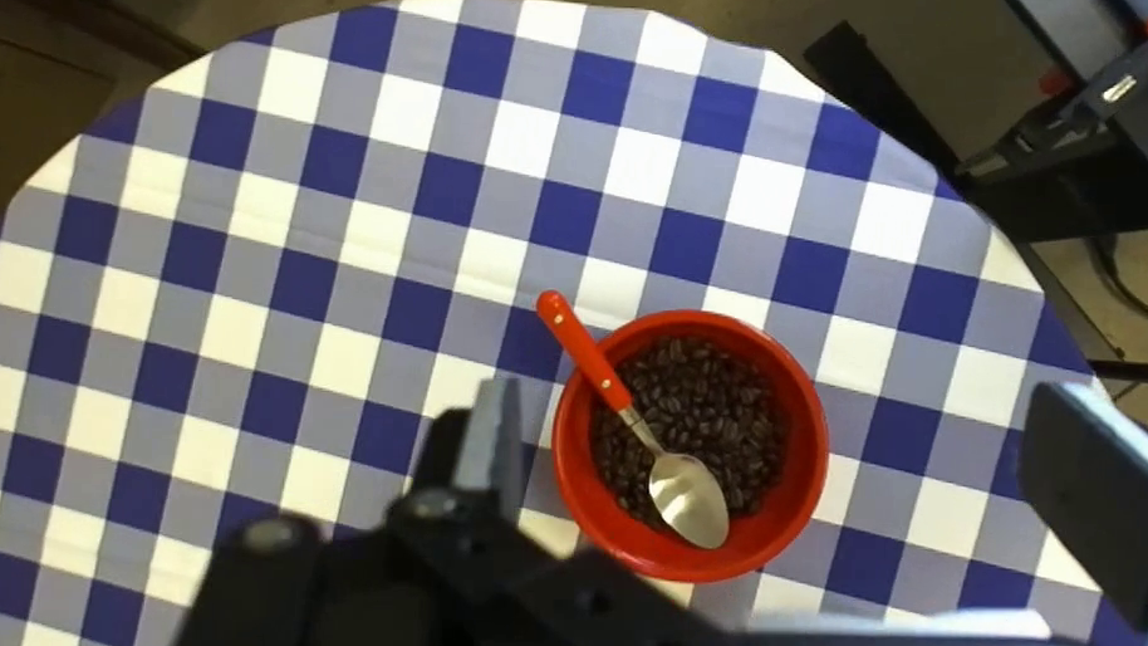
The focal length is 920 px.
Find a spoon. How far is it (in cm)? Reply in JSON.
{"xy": [686, 492], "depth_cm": 58.2}
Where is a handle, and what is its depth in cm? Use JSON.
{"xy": [558, 316], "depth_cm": 52.9}
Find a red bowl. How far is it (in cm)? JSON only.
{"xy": [658, 554], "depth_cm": 58.0}
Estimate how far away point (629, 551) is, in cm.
57.3
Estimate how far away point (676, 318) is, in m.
0.552
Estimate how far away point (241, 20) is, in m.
1.504
